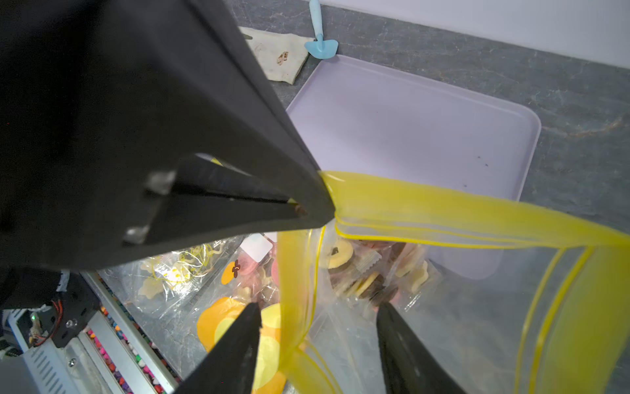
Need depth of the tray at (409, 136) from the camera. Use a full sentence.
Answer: From where the picture was taken, the tray at (409, 136) is about 36.3 centimeters away.
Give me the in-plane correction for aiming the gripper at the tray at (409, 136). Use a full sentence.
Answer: In the wrist camera view, aligning the jaws with the tray at (409, 136) takes a move of 15.0 centimeters right and 0.1 centimeters up.
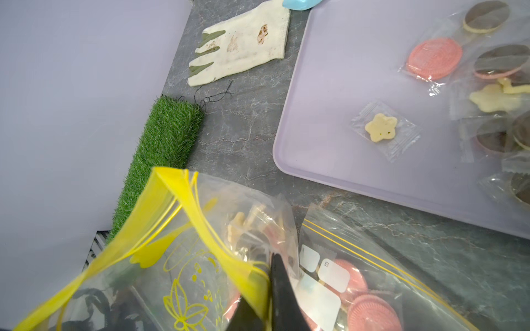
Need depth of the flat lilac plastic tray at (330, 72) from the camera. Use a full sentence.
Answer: From where the picture was taken, the flat lilac plastic tray at (330, 72) is about 26.0 centimeters away.
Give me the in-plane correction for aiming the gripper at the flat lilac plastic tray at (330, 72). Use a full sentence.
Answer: In the wrist camera view, aligning the jaws with the flat lilac plastic tray at (330, 72) takes a move of 8.8 centimeters right and 7.5 centimeters up.
